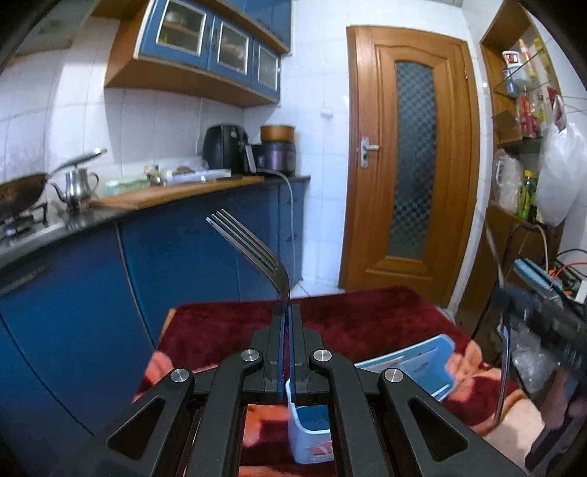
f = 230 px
(1) Of pixel <336, 343> and pixel <336, 256>, which sits deeper in the scene?
Solution: pixel <336, 256>
(2) Tell me how far into the scene pixel <446, 196> sits, measured from the camera. Report lengths in cm.
Solution: around 110.5 centimetres
(3) I need to know which of pixel <266, 200> and pixel <171, 278> is farther from the camera.
Solution: pixel <266, 200>
(4) Looking at this photo, what's the depth of pixel <461, 237>? Report lengths in cm.
Solution: around 113.5 centimetres
(5) Pixel <275, 80> is how far from the camera? Report lengths in cm.
Solution: around 120.6 centimetres
(6) Find the real distance, not the image one, between pixel <275, 80> and pixel <446, 196>. Report lengths in cm.
Solution: around 133.0 centimetres
